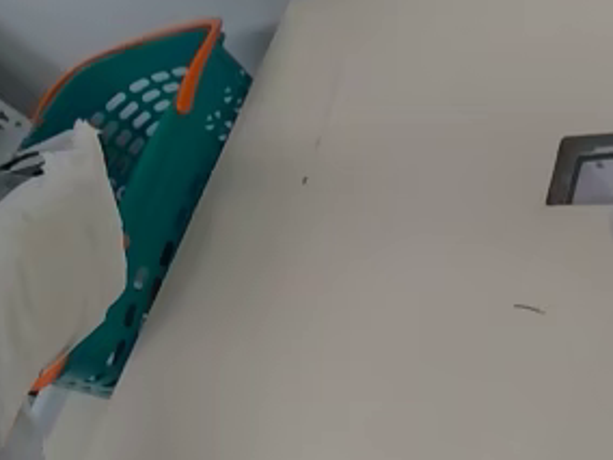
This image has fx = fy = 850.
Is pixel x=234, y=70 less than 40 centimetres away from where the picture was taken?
Nope.
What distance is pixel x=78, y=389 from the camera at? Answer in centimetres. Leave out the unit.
78.6
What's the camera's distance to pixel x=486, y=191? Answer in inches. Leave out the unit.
22.1
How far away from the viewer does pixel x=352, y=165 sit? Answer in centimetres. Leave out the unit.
66.7
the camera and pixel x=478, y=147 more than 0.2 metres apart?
Yep.
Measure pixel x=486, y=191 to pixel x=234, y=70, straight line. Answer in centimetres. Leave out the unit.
36.3
